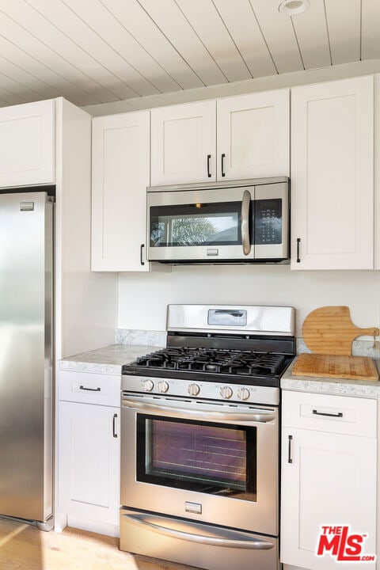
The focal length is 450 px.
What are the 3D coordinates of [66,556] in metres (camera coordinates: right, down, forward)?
(-0.60, 1.33, 2.19)

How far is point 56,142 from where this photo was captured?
2.42m

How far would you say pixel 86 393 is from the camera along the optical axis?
2.33 meters

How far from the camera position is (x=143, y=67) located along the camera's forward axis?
2496 mm

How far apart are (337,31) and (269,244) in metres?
1.05

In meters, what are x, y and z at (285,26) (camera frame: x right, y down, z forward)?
(0.44, -1.20, 2.08)

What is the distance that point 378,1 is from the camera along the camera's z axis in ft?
6.15

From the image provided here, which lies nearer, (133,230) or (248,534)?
(248,534)

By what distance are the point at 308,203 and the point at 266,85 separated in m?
0.87

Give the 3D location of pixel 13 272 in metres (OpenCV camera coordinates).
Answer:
(-0.94, -0.07, 2.38)

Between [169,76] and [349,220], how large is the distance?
134cm

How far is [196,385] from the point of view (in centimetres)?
208

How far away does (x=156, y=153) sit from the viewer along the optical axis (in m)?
2.50

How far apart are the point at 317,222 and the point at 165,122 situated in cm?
100

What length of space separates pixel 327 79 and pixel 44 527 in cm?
289

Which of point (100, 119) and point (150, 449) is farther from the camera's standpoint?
point (100, 119)

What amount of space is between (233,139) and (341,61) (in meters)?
0.75

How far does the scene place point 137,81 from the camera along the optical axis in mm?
2672

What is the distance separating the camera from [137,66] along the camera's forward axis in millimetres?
2488

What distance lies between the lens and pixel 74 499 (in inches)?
92.7
